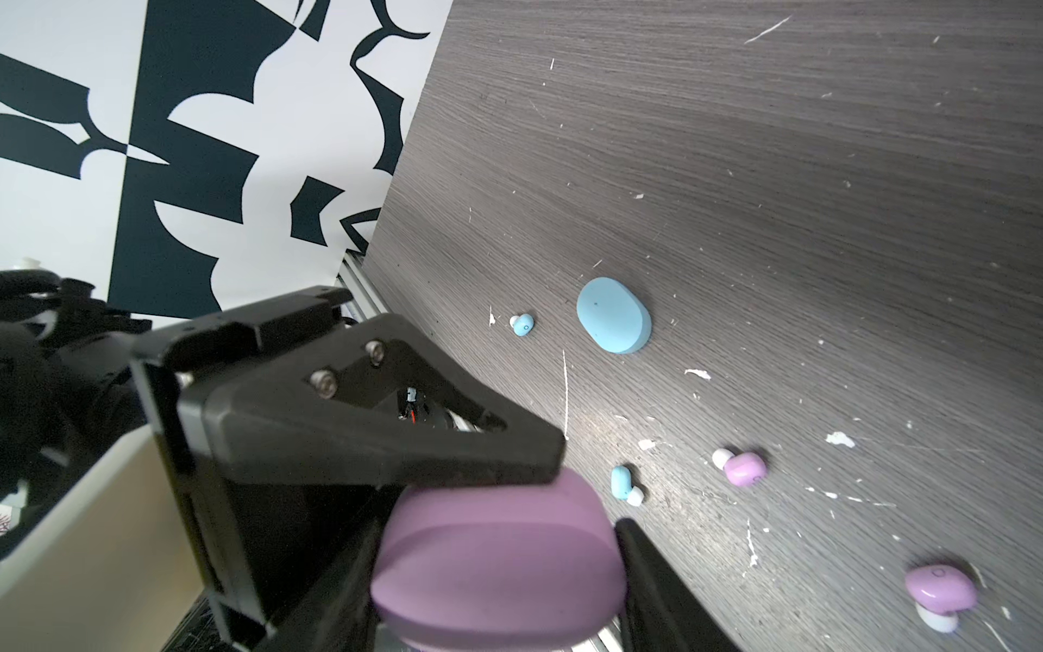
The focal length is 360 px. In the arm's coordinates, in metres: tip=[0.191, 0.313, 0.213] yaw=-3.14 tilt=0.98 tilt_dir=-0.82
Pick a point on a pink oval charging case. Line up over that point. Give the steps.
Pink oval charging case: pixel (496, 569)
Spot straight below the gripper: (505, 536)
Gap right in the image ≈ 0.011 m (as if seen from straight overhead; perspective puts the point's pixel left of the landing spot)
Gap up in the image ≈ -0.001 m
Image right, in the arm's axes = (cos(yaw), sin(yaw)) = (cos(-3.14), sin(-3.14)) = (-1.000, -0.002)
Image up, in the arm's axes = (-sin(yaw), cos(yaw)) = (0.002, -1.000)
Move = gap right · image right + gap up · image up = 0.011 · (-1.000, -0.002) + (-0.001) · (0.002, -1.000) = (-0.011, 0.001) m
Goal = tip + move = (0.191, 0.313) + (-0.011, 0.001) = (0.180, 0.314) m
Distance to move = √((-0.011)² + 0.001²) = 0.011 m
Lined up before the move (within 0.02 m)? 0.011 < 0.02, so yes
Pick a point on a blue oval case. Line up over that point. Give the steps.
Blue oval case: pixel (613, 315)
Spot straight below the gripper: (505, 536)
Gap right in the image ≈ -0.058 m (as if seen from straight overhead; perspective puts the point's pixel right of the landing spot)
Gap up in the image ≈ 0.093 m
Image right, in the arm's axes = (cos(yaw), sin(yaw)) = (cos(-3.14), sin(-3.14)) = (-1.000, -0.002)
Image up, in the arm's axes = (-sin(yaw), cos(yaw)) = (0.002, -1.000)
Move = gap right · image right + gap up · image up = -0.058 · (-1.000, -0.002) + 0.093 · (0.002, -1.000) = (0.058, -0.093) m
Goal = tip + move = (0.191, 0.313) + (0.058, -0.093) = (0.249, 0.220) m
Distance to move = √(0.058² + (-0.093)²) = 0.110 m
Lined up before the move (within 0.02 m)? 0.110 ≥ 0.02, so no
